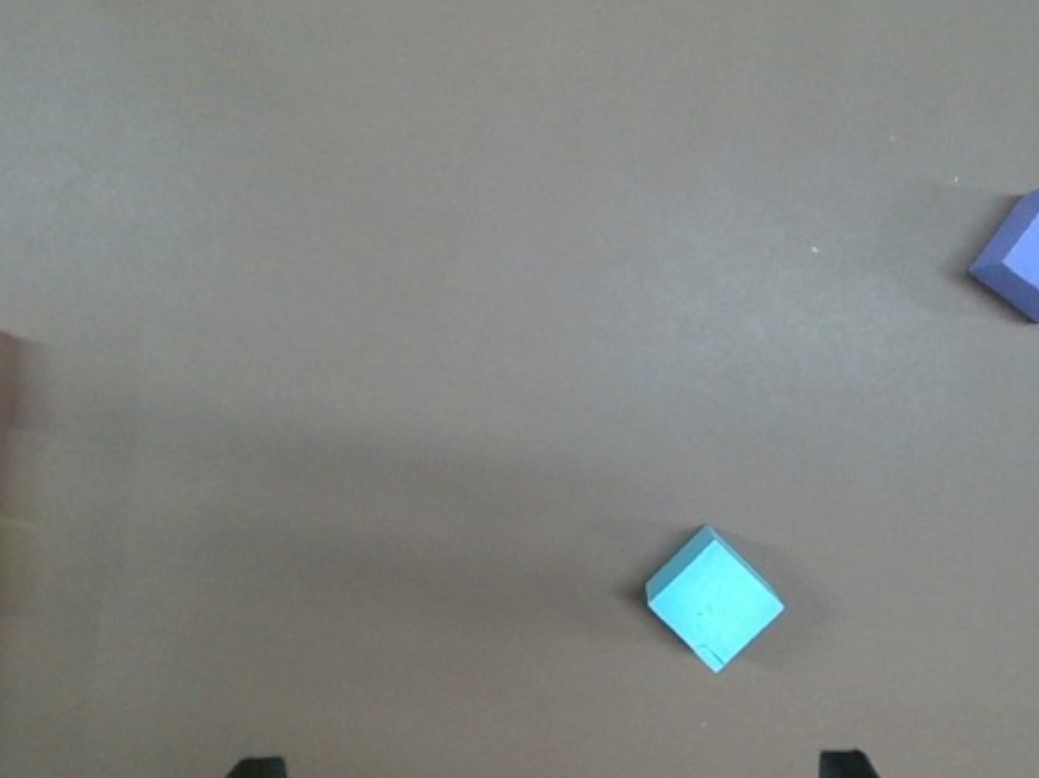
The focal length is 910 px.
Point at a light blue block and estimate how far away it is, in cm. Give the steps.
Pixel: (707, 595)
Edge pixels: (678, 633), (747, 563)
Span in the image = sqrt((747 - 678)^2 + (633 - 563)^2) = 98 px
Actual span: about 6.0 cm
Distance from the camera = focal length * actual span / span in the image = 910 * 6.0 / 98 = 55.7 cm
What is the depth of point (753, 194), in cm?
58.9
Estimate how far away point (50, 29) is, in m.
0.59
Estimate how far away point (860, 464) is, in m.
0.60
